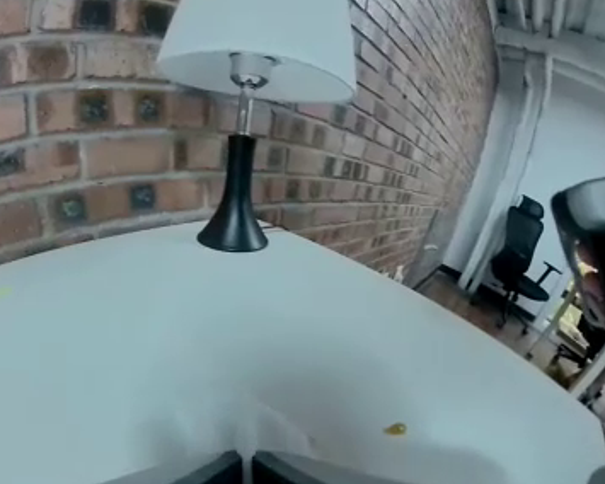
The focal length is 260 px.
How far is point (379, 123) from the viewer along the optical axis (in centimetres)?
76.7

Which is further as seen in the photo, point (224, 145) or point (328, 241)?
point (328, 241)

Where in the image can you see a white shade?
[256, 24]

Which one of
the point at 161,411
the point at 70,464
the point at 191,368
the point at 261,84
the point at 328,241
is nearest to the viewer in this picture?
the point at 70,464

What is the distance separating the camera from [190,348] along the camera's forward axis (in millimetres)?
146

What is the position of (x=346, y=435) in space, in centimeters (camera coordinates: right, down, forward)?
(2.9, 9.9, 11.4)

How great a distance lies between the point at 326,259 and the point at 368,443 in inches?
9.94

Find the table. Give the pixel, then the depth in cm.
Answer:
(28, 375), 8.4 cm

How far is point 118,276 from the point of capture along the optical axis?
0.208 m

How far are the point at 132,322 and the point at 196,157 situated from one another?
0.960ft

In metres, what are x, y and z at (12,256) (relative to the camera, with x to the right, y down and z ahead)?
(-0.336, -0.013, 0.194)

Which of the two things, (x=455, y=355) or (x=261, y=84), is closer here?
(x=455, y=355)

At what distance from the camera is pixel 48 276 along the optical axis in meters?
0.181

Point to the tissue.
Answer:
[265, 437]

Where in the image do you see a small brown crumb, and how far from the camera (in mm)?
(396,430), 124 mm

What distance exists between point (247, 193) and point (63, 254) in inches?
9.42

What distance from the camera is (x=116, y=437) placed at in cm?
7.5

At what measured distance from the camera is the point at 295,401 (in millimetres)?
128

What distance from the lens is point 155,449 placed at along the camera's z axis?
7.9 cm

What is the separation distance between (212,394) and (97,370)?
73 mm

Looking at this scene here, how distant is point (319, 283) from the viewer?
0.911 feet
